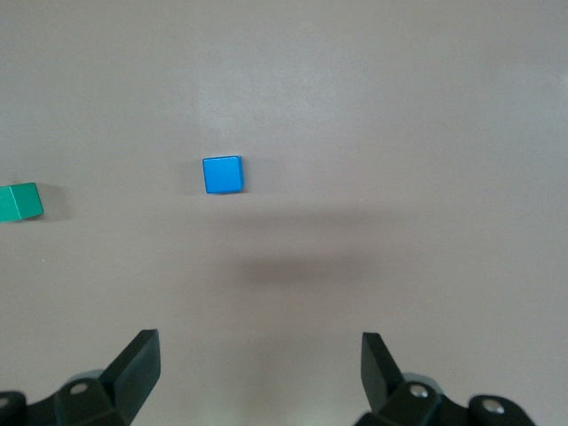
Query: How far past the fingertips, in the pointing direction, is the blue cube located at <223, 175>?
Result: Approximately 0.336 m.
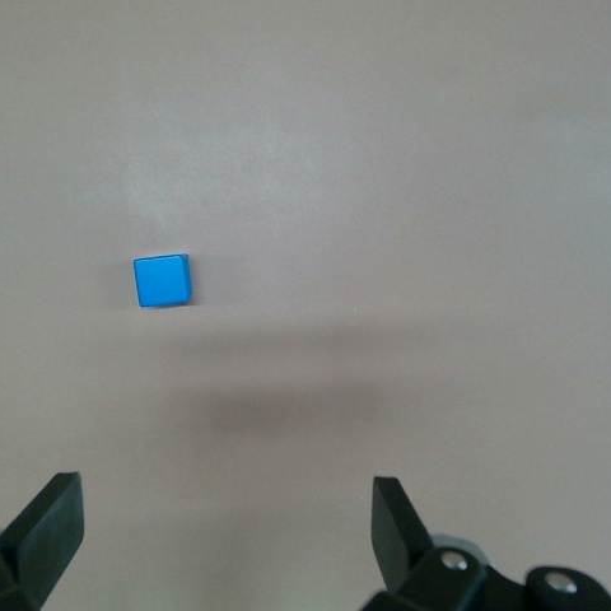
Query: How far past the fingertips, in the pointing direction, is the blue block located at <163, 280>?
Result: Approximately 0.354 m.
